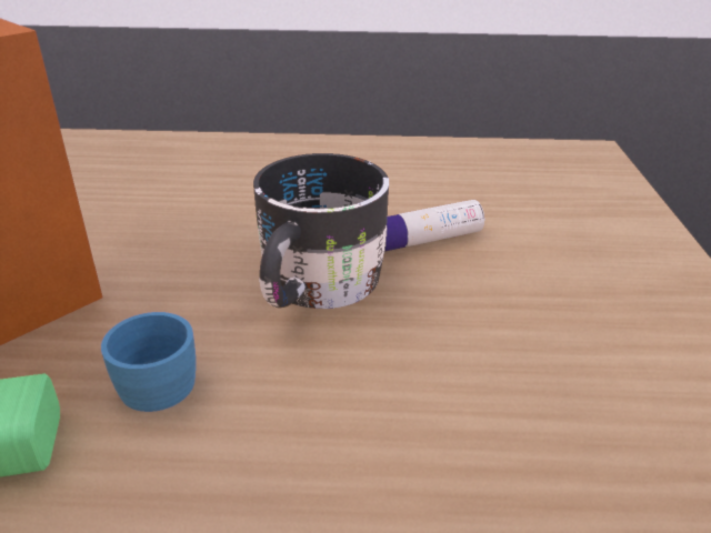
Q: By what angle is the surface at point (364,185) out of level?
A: 89°
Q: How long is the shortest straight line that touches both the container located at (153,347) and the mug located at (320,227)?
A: 1.5 inches
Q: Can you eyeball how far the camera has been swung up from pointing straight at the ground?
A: 57°
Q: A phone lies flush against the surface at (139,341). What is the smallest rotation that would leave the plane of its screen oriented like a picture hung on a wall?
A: 4°
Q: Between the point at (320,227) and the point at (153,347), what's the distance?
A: 3.9 inches
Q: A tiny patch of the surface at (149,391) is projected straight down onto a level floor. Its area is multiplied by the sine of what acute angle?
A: 5°
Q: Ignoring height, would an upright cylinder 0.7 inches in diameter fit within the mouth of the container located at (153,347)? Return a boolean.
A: true
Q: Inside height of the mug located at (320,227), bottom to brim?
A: 2.3 inches
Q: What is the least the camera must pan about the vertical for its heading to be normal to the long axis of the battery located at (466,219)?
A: 23°
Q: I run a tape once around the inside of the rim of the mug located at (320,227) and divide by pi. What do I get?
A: 2.6 inches
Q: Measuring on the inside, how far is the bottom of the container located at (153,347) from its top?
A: 1.0 inches
